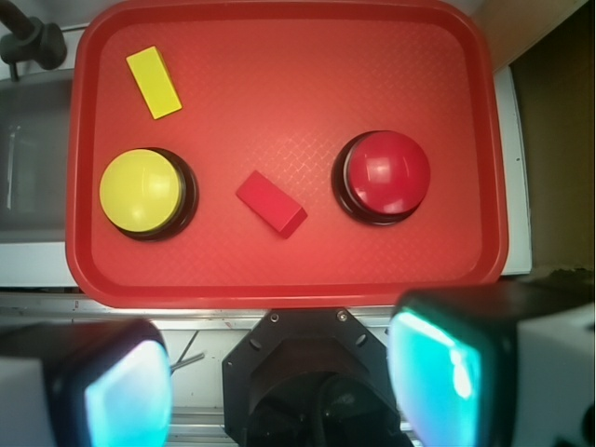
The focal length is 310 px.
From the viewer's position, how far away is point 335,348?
0.244 m

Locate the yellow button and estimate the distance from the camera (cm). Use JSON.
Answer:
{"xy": [142, 190], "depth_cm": 24.8}

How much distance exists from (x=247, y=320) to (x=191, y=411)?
0.101m

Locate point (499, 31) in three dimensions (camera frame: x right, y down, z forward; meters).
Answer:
(0.214, -0.194, 0.276)

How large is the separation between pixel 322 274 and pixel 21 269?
29.4 cm

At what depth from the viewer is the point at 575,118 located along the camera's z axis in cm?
24.1

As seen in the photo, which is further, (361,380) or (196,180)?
(196,180)

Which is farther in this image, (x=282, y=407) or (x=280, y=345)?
(x=280, y=345)

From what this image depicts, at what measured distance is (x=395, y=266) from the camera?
0.286 meters

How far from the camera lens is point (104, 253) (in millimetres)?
280

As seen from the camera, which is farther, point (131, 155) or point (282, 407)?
point (131, 155)

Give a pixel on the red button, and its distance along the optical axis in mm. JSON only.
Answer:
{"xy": [384, 175], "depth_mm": 255}

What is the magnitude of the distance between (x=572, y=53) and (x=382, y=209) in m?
0.221

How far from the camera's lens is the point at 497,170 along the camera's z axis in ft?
0.908

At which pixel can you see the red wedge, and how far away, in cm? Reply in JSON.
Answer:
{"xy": [271, 204], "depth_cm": 27.0}

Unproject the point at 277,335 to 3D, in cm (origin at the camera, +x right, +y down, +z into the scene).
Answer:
(-0.5, 9.4, 26.7)

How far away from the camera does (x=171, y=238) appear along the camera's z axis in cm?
28.3

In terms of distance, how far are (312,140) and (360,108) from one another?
0.057 metres

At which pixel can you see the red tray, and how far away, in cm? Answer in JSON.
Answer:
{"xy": [280, 278], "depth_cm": 28.3}

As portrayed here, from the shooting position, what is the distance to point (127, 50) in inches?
11.42

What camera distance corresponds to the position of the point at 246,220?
11.22 inches
